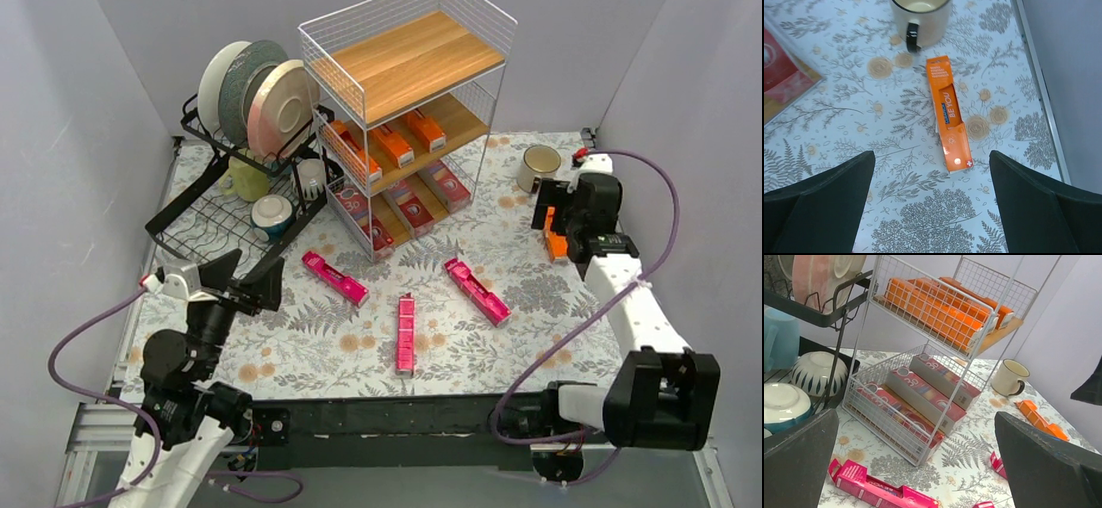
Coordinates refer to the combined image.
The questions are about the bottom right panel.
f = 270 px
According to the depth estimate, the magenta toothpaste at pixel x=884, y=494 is 39.3 cm from the camera.
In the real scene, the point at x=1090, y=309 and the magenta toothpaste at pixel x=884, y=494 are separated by 83.4 cm, point to point.
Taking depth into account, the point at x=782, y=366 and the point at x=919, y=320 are 31.6 cm apart.
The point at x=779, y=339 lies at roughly 49.5 cm from the camera.
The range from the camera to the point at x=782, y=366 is 52.7 cm.
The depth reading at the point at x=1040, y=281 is 91.5 cm.
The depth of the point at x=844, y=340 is 71.6 cm.
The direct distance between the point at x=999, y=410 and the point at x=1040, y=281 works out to 47.2 cm.
